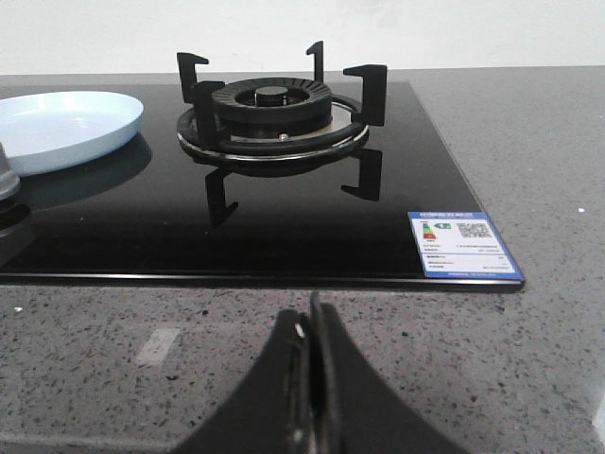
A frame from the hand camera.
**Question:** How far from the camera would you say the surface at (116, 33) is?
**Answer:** Somewhere near 68.0cm.

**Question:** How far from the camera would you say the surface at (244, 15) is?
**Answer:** Somewhere near 66.1cm.

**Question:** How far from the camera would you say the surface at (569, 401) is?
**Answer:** Somewhere near 17.5cm.

